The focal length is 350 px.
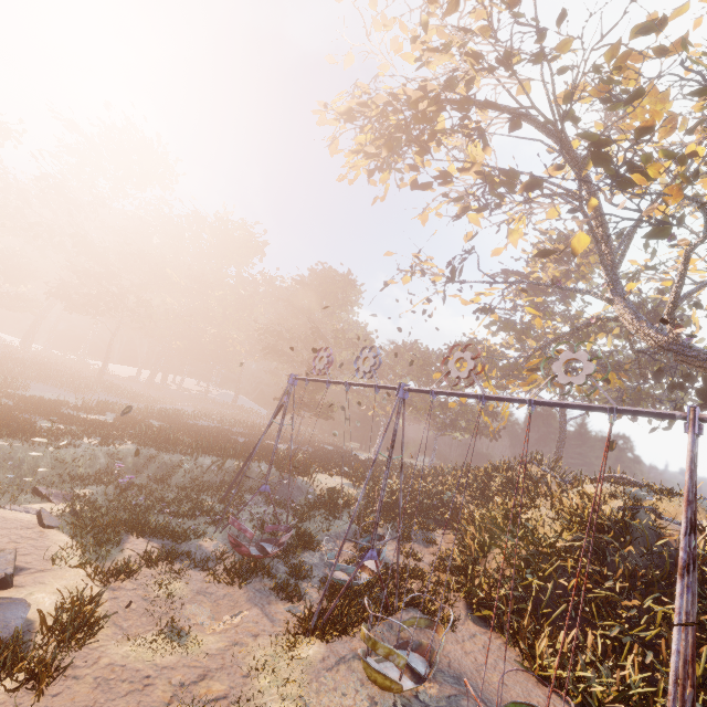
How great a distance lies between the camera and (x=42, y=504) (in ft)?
38.3

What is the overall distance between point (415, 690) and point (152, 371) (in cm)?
6592

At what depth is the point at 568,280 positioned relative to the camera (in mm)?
38844

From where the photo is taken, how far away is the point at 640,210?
517 inches

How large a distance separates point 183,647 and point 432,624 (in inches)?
211

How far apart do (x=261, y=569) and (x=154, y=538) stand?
11.7 ft

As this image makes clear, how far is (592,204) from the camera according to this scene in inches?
580

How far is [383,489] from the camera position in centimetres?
955

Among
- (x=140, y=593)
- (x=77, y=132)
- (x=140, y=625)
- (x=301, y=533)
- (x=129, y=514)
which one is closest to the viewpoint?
(x=140, y=625)

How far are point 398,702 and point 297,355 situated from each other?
44571 millimetres

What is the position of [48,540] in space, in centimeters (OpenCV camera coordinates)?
(-820, 503, 949)

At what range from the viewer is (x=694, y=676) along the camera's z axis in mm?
5387

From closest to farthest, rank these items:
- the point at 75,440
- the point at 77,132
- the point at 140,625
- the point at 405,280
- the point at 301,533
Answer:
the point at 140,625 → the point at 301,533 → the point at 75,440 → the point at 405,280 → the point at 77,132

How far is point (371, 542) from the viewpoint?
364 inches

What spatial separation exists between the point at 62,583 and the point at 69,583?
12cm

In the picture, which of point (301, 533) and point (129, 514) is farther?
point (301, 533)

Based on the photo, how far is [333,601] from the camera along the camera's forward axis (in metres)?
9.37

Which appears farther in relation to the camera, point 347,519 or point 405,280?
point 405,280

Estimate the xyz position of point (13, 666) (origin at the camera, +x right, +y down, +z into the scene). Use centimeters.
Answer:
(-510, 470, 530)

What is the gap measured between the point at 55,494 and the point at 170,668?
957cm

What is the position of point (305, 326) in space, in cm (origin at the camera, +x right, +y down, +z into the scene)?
(-804, -453, 5916)

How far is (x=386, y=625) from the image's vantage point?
9.22 meters

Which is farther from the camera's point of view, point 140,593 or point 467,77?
point 467,77
